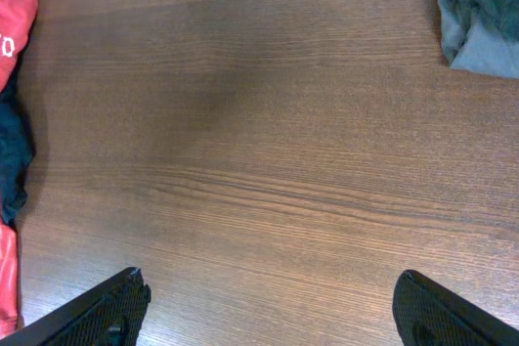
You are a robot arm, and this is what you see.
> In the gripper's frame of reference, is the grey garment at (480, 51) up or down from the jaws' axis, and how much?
5.0 centimeters up
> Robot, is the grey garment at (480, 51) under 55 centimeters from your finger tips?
yes
